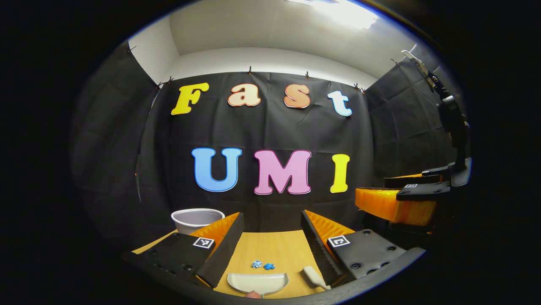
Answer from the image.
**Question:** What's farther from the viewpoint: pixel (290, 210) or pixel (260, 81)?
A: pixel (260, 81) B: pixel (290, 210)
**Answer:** A

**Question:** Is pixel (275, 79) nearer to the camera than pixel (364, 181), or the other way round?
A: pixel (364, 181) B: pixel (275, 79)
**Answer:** A

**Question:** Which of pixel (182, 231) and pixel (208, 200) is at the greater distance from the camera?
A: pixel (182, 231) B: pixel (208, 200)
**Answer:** B

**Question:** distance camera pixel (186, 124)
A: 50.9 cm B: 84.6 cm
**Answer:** B

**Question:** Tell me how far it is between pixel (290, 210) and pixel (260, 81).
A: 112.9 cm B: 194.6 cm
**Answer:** A

